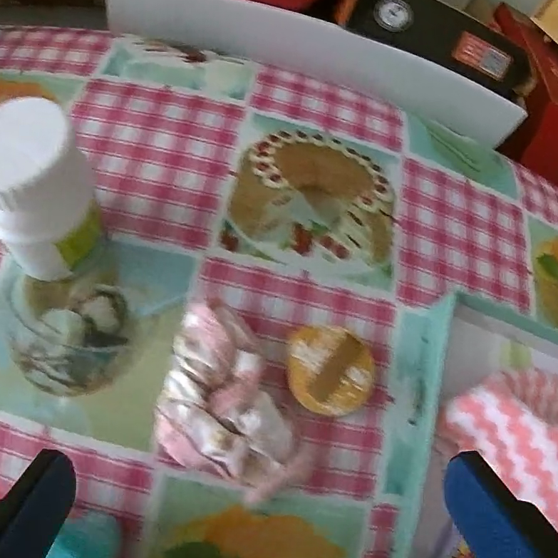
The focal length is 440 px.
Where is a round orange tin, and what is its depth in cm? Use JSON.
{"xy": [331, 371], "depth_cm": 23.1}
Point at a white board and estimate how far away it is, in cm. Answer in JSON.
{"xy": [308, 54], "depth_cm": 32.6}
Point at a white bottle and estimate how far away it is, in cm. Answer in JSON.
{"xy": [31, 189], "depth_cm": 14.8}
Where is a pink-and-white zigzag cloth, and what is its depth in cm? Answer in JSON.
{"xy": [529, 446], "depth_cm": 18.8}
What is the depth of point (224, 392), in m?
0.21
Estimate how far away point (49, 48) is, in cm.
27.6
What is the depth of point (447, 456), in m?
0.24
